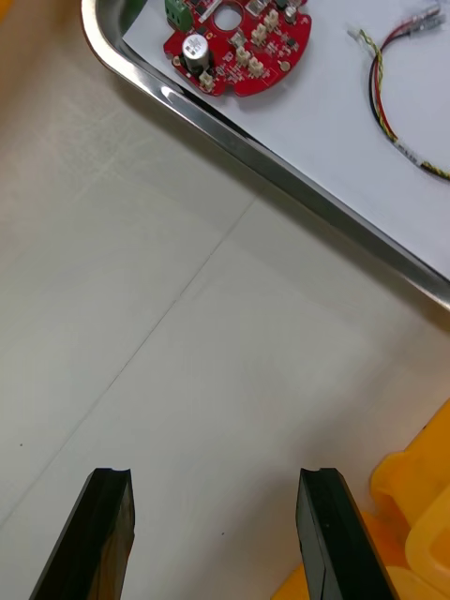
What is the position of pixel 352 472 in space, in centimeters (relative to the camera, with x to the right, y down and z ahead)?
(10.6, 13.5, 28.6)

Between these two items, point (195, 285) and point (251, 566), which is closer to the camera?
point (195, 285)

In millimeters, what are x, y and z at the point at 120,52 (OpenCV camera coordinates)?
(-62, -158, 234)

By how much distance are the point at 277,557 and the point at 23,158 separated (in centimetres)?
35.1

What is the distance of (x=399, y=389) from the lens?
0.281m

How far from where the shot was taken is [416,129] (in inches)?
10.13

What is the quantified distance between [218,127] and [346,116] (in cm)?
9.1

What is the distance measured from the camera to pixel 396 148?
0.848 ft

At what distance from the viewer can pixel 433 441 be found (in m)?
0.270

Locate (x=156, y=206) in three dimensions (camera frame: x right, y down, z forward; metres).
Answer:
(-0.042, -0.064, 0.255)

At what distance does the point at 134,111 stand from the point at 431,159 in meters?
0.210

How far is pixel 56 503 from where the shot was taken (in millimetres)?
279

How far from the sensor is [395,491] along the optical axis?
0.267m

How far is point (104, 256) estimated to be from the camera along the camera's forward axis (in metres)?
0.256

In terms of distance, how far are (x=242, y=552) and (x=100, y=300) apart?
223 millimetres

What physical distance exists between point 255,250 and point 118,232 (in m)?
0.096

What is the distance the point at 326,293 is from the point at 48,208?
8.03 inches

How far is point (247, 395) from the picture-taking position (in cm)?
27.3

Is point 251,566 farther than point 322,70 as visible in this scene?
Yes

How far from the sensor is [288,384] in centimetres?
27.4
